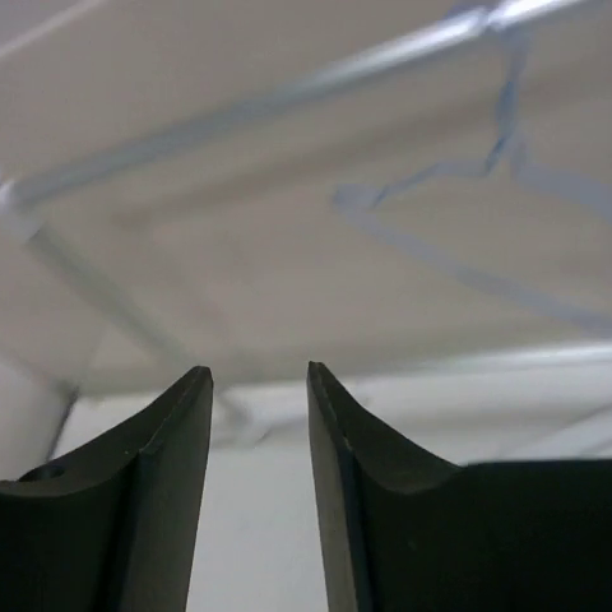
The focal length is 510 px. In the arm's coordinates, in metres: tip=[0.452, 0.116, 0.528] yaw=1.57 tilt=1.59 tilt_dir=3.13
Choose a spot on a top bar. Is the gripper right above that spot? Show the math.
Top bar: at (457, 32)
Going straight down, the gripper lands: below the picture
Offset right in the picture ≈ 0.107 m
Offset up in the picture ≈ 0.227 m
Picture right, in the arm's axes = (cos(yaw), sin(yaw)) = (cos(1.57), sin(1.57)) = (0.001, 1.000)
Picture up, in the arm's axes = (-sin(yaw), cos(yaw)) = (-1.000, 0.001)
Move = offset right · picture right + offset up · picture up = 0.107 · (0.001, 1.000) + 0.227 · (-1.000, 0.001) = (-0.227, 0.107) m
Target = tip + move = (0.452, 0.116) + (-0.227, 0.107) = (0.225, 0.223) m
Distance to move = √((-0.227)² + 0.107²) = 0.251 m
Lined up (within 0.02 m)? 0.251 ≥ 0.02, so no
